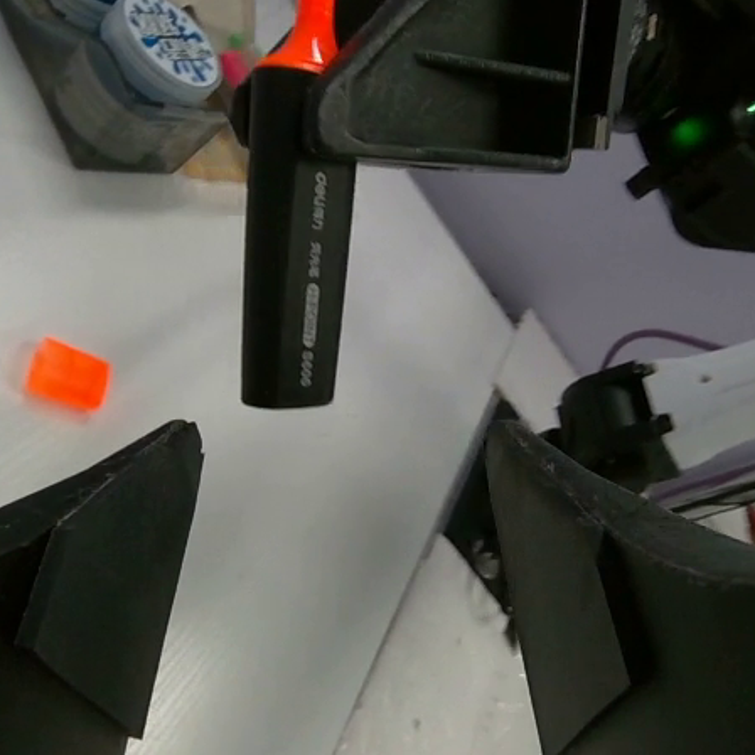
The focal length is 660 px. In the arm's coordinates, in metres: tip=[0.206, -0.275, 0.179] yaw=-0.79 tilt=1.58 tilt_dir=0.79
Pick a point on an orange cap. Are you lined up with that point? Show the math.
Orange cap: pixel (68, 376)
Spot straight below the gripper: (21, 617)
Error right in the picture ≈ -0.017 m (measured parallel to the ground, though from here the point appears right of the landing spot)
Error up in the picture ≈ 0.096 m
Picture right, in the arm's axes = (cos(yaw), sin(yaw)) = (cos(-0.79), sin(-0.79)) = (0.704, -0.710)
Picture up, in the arm's axes = (-sin(yaw), cos(yaw)) = (0.710, 0.704)
Move = error right * picture right + error up * picture up = -0.017 * (0.704, -0.710) + 0.096 * (0.710, 0.704) = (0.056, 0.080) m
Target = tip + move = (0.206, -0.275) + (0.056, 0.080) = (0.262, -0.195) m
Length of the move = sqrt(0.056^2 + 0.080^2) = 0.098 m
Lined up (within 0.02 m)? 0.098 >= 0.02, so no
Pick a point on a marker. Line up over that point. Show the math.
Marker: pixel (300, 194)
Spot straight below the gripper: (21, 617)
Error right in the picture ≈ -0.035 m (measured parallel to the ground, though from here the point appears right of the landing spot)
Error up in the picture ≈ 0.030 m
Picture right, in the arm's axes = (cos(yaw), sin(yaw)) = (cos(-0.79), sin(-0.79)) = (0.704, -0.710)
Picture up, in the arm's axes = (-sin(yaw), cos(yaw)) = (0.710, 0.704)
Move = error right * picture right + error up * picture up = -0.035 * (0.704, -0.710) + 0.030 * (0.710, 0.704) = (-0.003, 0.046) m
Target = tip + move = (0.206, -0.275) + (-0.003, 0.046) = (0.203, -0.229) m
Length of the move = sqrt((-0.003)^2 + 0.046^2) = 0.046 m
Lined up already (within 0.02 m)? 0.046 >= 0.02, so no
